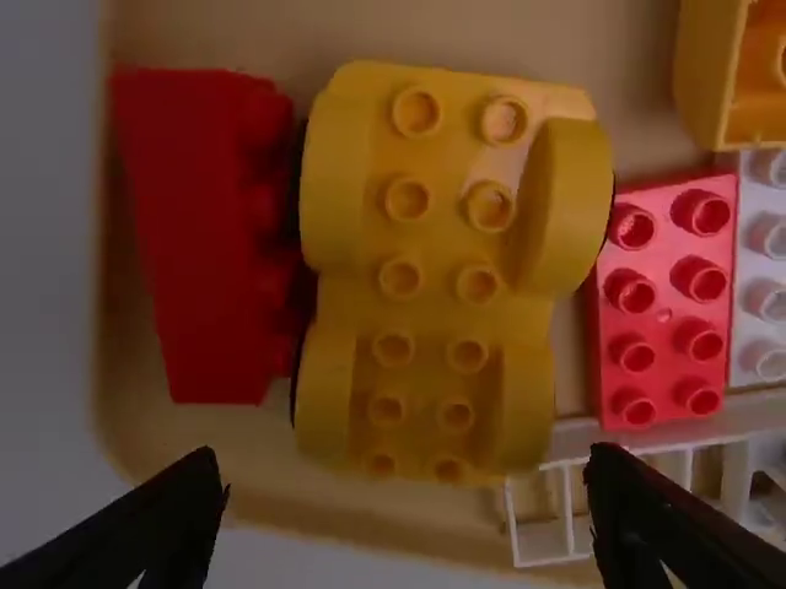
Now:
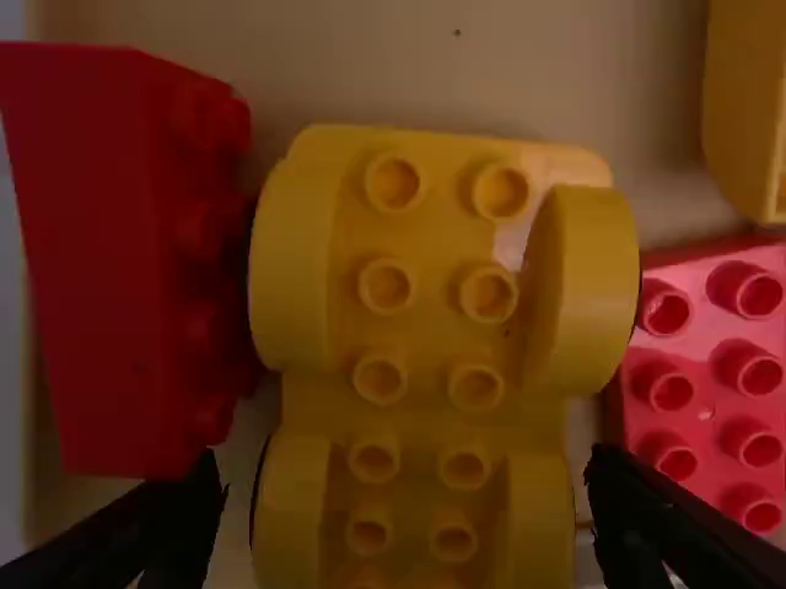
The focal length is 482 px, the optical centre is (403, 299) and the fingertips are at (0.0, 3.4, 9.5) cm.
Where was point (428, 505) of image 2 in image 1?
[436, 385]
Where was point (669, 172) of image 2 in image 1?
[644, 112]
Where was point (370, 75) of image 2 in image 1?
[396, 21]
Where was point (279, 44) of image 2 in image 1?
out of view
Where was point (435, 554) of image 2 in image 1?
[441, 426]
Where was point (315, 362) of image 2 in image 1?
[349, 265]
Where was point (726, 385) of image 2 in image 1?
[681, 292]
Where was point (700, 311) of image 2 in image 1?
[663, 229]
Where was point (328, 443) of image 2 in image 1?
[356, 334]
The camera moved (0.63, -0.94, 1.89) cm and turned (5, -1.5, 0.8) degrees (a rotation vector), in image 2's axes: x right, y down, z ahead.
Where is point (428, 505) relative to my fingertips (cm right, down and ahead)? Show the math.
Same point in image 1: (436, 385)
Lens distortion: small
Corrected for the turn = (436, 385) rotated by (-5, 1.5, -0.8) degrees = (451, 429)
Parallax in y = 429 - 505 = -76 px
Pixels from centre = 429 - 299 = 130 px
Depth = (focal length * move down - pixels from centre * move ahead) / parallax = (482 * (-0.94) - 130 * 1.89) / (-76) = (-453.08 - 245.7) / (-76) = -698.78 / (-76) = 9.2 cm
Right of the camera = (x - centre x) * depth / focal length = (428 - 403) * 9.2 / 482 = 0.5 cm
Down from the camera = (y - centre y) * depth / focal length = (505 - 299) * 9.2 / 482 = 3.9 cm
Offset = (right, down, depth) - fingertips = (0.5, 3.9, 9.2) - (0.0, 3.4, 9.5) = (0.5, 0.5, -0.3) cm
Would closing now pinch that exact spot? yes
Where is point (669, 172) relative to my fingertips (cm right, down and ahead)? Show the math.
Same point in image 1: (644, 112)
Lens distortion: small
Corrected for the turn = (644, 112) rotated by (-5, 1.5, -0.8) degrees = (650, 153)
Parallax in x = 650 - 669 = -19 px
Pixels from centre = 650 - 403 = 247 px
Depth = (focal length * move right - pixels from centre * move ahead) / parallax = (482 * 0.63 - 247 * 1.89) / (-19) = (303.66 - 466.83) / (-19) = -163.17 / (-19) = 8.6 cm
Right of the camera = (x - centre x) * depth / focal length = (669 - 403) * 8.6 / 482 = 4.7 cm
Down from the camera = (y - centre y) * depth / focal length = (172 - 299) * 8.6 / 482 = -2.3 cm
Offset = (right, down, depth) - fingertips = (4.7, -2.3, 8.6) - (0.0, 3.4, 9.5) = (4.7, -5.7, -0.9) cm
Would closing now pinch that exact spot? no
